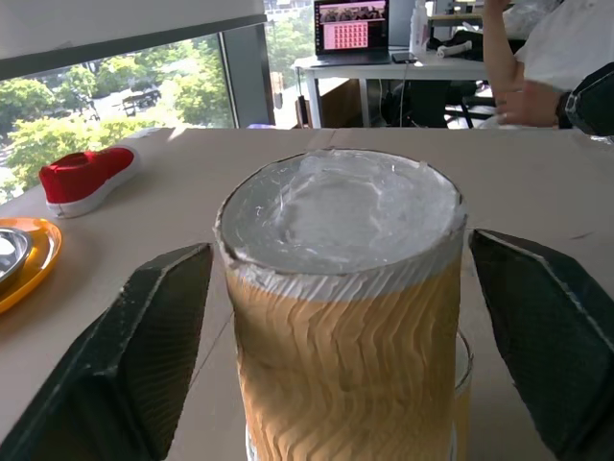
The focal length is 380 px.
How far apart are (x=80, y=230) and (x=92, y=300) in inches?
5.56

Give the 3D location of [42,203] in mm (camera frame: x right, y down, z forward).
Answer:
(-342, -37, 481)

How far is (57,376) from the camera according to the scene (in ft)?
0.19

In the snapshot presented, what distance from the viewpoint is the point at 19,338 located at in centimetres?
29.1

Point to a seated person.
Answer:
(537, 68)

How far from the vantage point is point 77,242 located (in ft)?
1.34

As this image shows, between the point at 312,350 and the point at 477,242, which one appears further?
the point at 477,242

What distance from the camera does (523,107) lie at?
925mm

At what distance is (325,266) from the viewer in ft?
0.23

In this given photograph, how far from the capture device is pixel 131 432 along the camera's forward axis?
6.0 cm

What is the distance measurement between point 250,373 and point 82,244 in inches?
15.47

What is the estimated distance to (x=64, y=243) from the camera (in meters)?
0.41

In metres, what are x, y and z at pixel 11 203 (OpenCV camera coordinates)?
(-0.389, -0.038, 0.488)

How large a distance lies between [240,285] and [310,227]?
0.02 m

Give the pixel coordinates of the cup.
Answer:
[344,287]

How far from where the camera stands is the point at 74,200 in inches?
17.93

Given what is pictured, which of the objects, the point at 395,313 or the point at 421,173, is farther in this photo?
the point at 421,173

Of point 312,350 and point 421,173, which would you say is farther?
point 421,173
